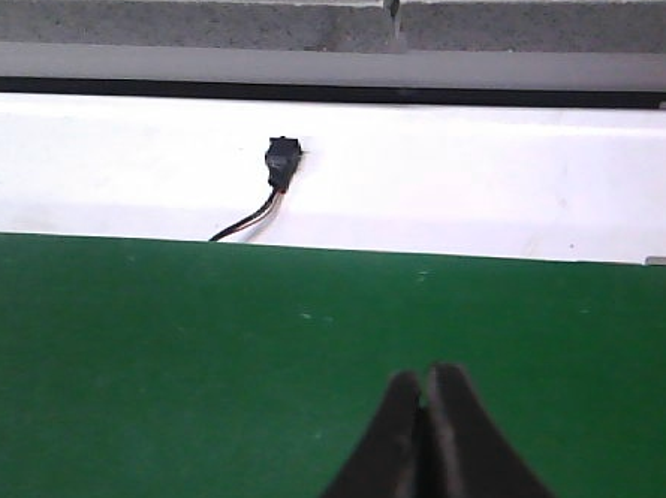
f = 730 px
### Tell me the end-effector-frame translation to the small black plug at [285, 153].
Left by 0.097 metres; down by 0.059 metres; forward by 0.393 metres.

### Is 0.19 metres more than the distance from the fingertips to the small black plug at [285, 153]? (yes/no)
No.

